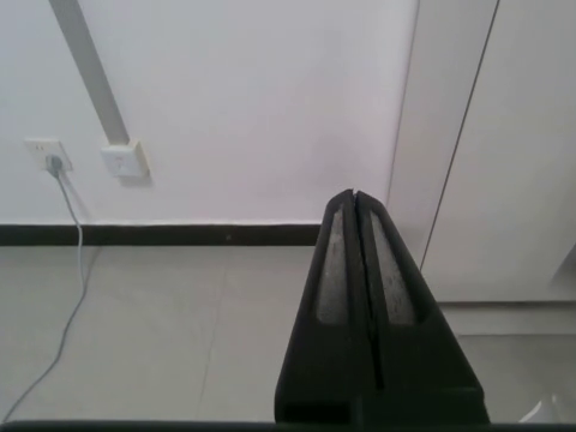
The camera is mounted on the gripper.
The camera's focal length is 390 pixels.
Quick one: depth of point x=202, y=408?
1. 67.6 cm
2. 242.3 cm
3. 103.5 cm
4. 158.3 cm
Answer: 1
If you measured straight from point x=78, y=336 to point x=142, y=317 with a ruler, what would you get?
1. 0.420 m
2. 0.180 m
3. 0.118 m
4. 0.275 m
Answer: 3
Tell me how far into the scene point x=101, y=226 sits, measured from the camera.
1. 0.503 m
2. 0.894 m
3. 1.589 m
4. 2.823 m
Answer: 2
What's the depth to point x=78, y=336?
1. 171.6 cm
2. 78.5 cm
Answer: 2
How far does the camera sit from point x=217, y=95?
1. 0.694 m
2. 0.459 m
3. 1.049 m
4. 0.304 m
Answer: 1
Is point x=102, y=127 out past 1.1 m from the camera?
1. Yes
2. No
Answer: 2
